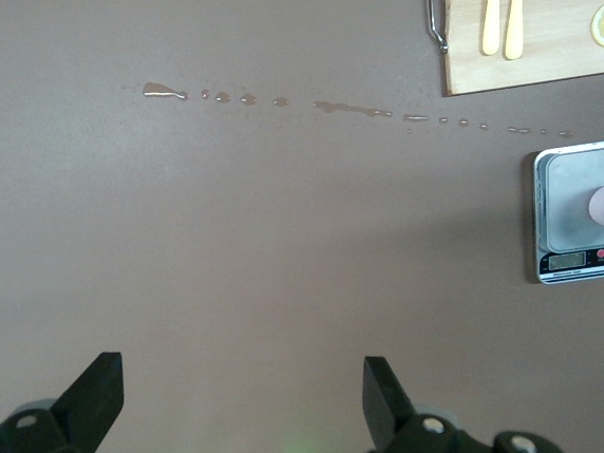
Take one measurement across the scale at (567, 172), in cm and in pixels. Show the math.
Physical span ≈ 20.1 cm
Edge pixels: (568, 147), (568, 280)
Apparent span = 280 − 147 = 133 px
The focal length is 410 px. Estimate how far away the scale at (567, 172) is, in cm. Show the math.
Distance from the camera = focal length × physical span / apparent span = 410 × 20.1 / 133 = 62.0 cm
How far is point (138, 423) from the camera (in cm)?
68.0
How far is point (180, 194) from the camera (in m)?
0.61
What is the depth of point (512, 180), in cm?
60.7
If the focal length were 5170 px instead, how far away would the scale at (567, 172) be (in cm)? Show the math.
Distance from the camera = focal length × physical span / apparent span = 5170 × 20.1 / 133 = 781.3 cm
